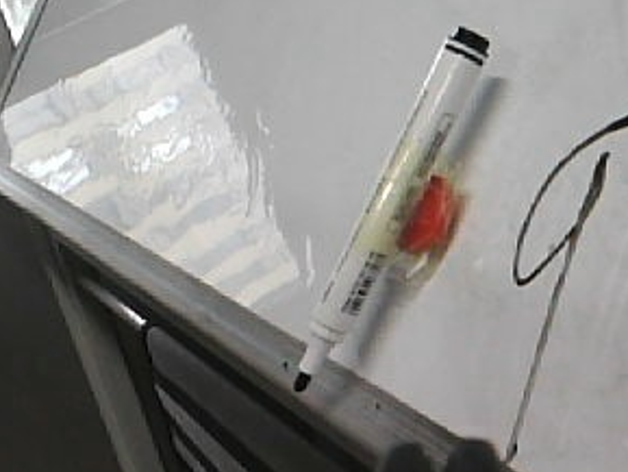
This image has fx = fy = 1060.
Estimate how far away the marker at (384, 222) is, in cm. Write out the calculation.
Physical size ≈ 13.7 cm
Endpoints: (303, 391), (476, 33)
Apparent size = √((476 − 303)² + (391 − 33)²) = 398 px
Distance = focal length × physical size ÷ apparent size = 1060 × 13.7 ÷ 398 = 36.5 cm
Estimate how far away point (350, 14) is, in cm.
47.1
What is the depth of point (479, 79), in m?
0.383
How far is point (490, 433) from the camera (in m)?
0.321
